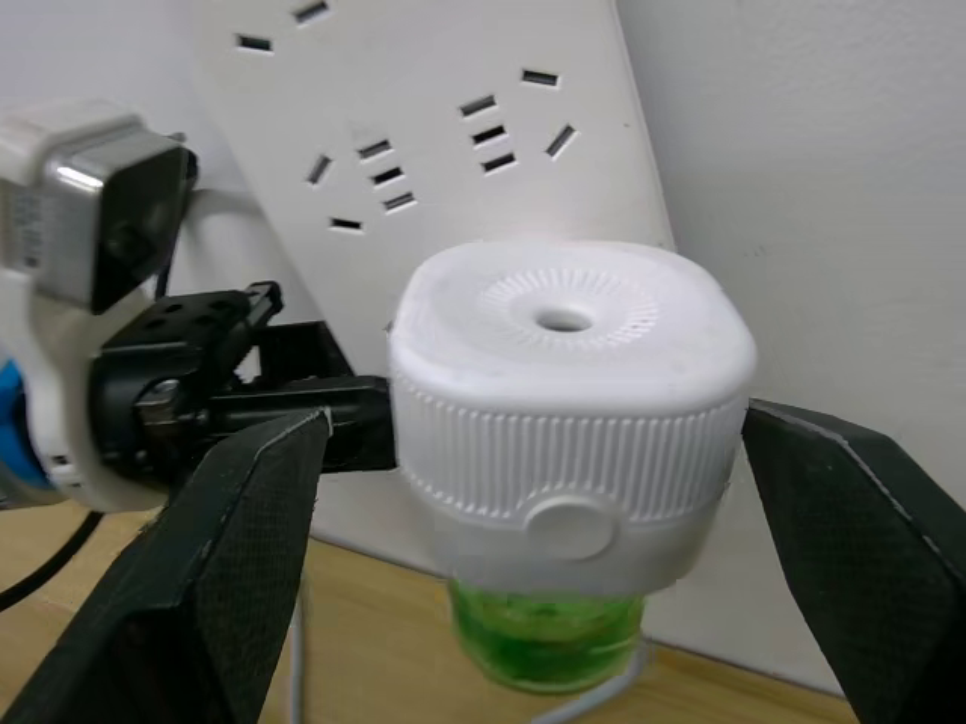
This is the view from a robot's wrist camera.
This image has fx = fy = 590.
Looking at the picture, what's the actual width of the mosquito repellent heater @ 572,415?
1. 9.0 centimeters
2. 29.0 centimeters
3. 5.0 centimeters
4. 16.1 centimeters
3
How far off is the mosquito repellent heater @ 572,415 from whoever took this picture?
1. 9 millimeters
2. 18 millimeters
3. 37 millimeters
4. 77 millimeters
4
